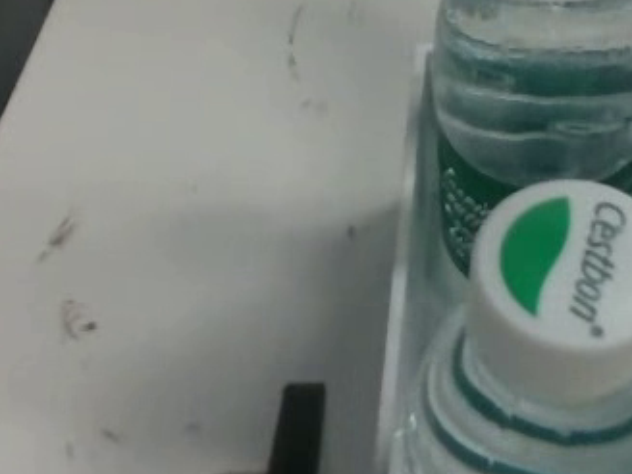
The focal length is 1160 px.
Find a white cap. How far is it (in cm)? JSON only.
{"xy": [571, 295], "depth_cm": 17.8}
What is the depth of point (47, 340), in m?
0.401
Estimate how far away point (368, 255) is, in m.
0.410
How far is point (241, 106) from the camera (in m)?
0.453
